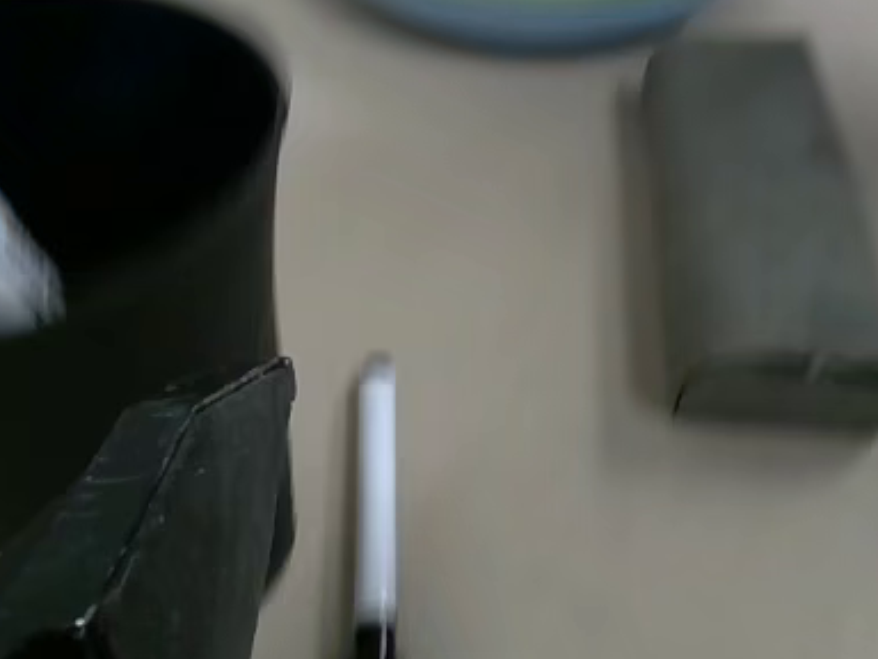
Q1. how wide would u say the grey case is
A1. Approximately 60 mm.

